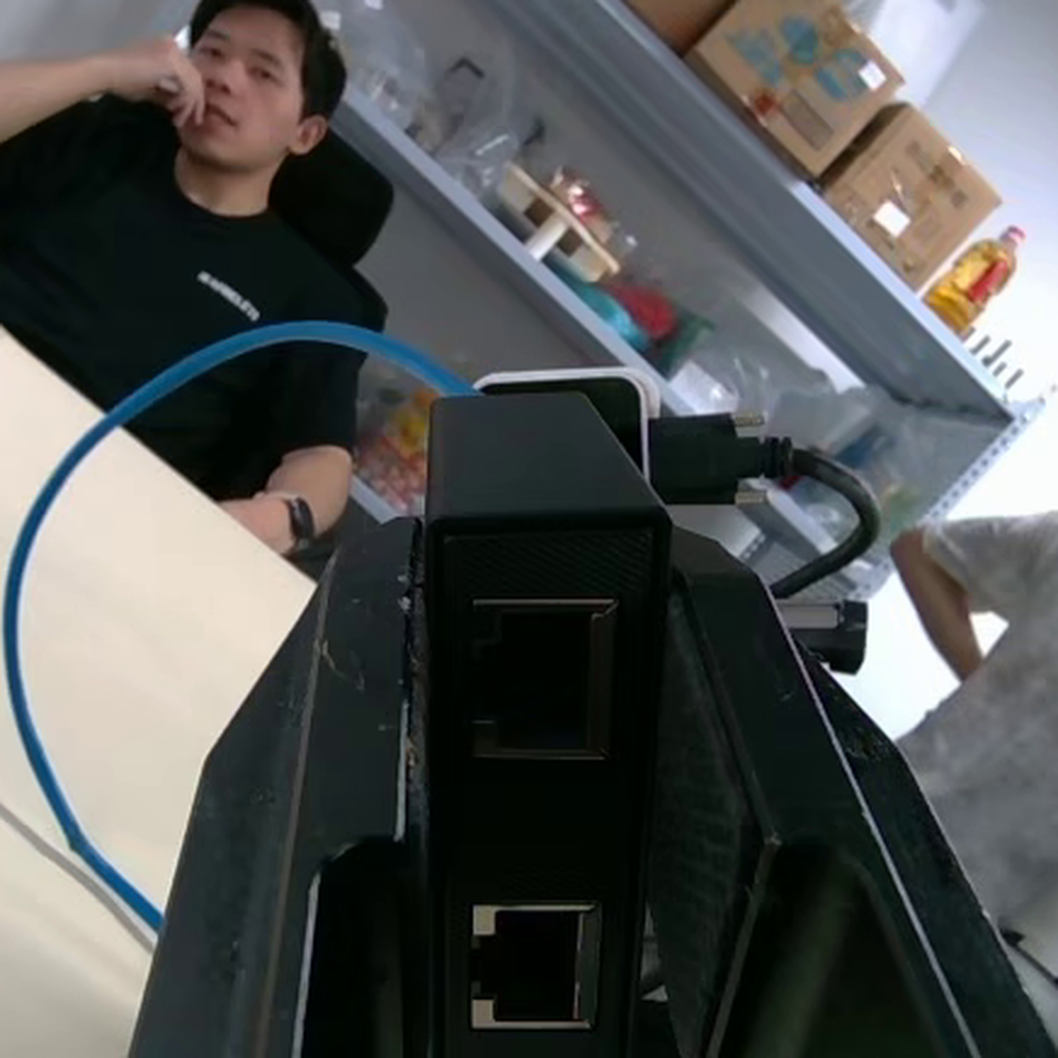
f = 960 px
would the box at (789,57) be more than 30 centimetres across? no
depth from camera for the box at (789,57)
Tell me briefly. 138 centimetres or so.
